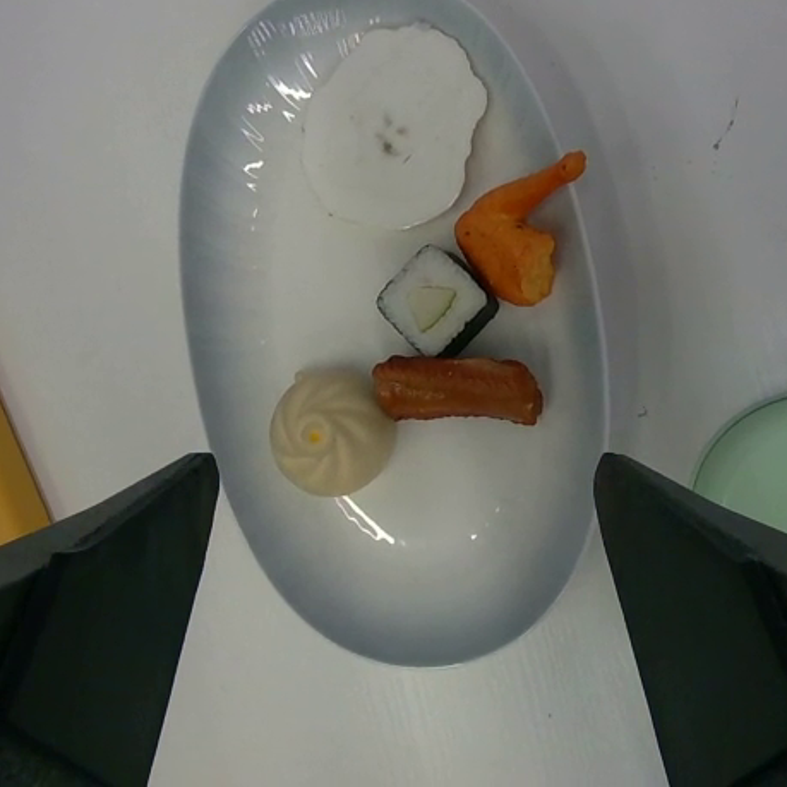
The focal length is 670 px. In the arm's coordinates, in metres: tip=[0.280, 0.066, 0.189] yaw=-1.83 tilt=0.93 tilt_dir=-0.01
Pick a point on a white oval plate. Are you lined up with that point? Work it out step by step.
White oval plate: at (422, 571)
Going straight down, the gripper lands at: (522, 431)
Gap right in the image ≈ -0.048 m
Gap up in the image ≈ -0.069 m
Image right, in the arm's axes = (cos(yaw), sin(yaw)) = (cos(-1.83), sin(-1.83)) = (-0.256, -0.967)
Image up, in the arm's axes = (-sin(yaw), cos(yaw)) = (0.967, -0.256)
Move = gap right × image right + gap up × image up = -0.048 × (-0.256, -0.967) + (-0.069) × (0.967, -0.256) = (-0.054, 0.064) m
Target = tip + move = (0.280, 0.066) + (-0.054, 0.064) = (0.226, 0.130) m
Distance to move = √((-0.054)² + 0.064²) = 0.084 m
Lined up (within 0.02 m)? 0.084 ≥ 0.02, so no
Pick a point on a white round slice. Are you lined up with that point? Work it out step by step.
White round slice: at (391, 119)
Going straight down, the gripper lands at: (522, 431)
Gap right in the image ≈ -0.056 m
Gap up in the image ≈ 0.144 m
Image right, in the arm's axes = (cos(yaw), sin(yaw)) = (cos(-1.83), sin(-1.83)) = (-0.256, -0.967)
Image up, in the arm's axes = (-sin(yaw), cos(yaw)) = (0.967, -0.256)
Move = gap right × image right + gap up × image up = -0.056 × (-0.256, -0.967) + 0.144 × (0.967, -0.256) = (0.154, 0.017) m
Target = tip + move = (0.280, 0.066) + (0.154, 0.017) = (0.434, 0.083) m
Distance to move = √(0.154² + 0.017²) = 0.155 m
Lined up (within 0.02 m)? 0.155 ≥ 0.02, so no
